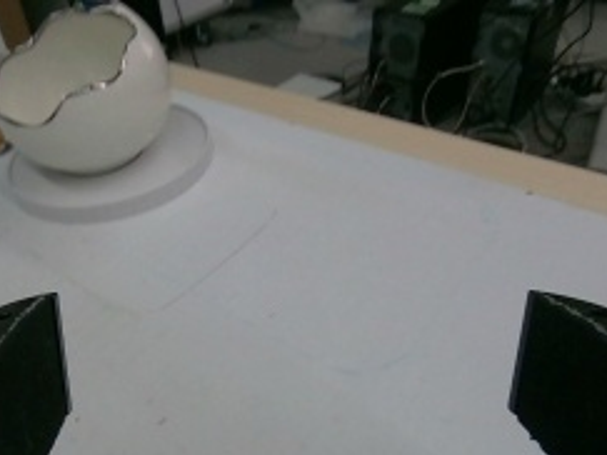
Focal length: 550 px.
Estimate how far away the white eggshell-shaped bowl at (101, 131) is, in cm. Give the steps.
Actual size ≈ 12.6 cm
Edges: (20, 152), (151, 33)
Size in pixels = √((151 − 20)² + (152 − 33)²) = 177 px
Depth = focal length × actual size / size in pixels = 550 × 12.6 / 177 = 39.2 cm
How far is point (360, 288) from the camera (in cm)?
31.7
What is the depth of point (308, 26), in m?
2.45
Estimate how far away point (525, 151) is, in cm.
152.7
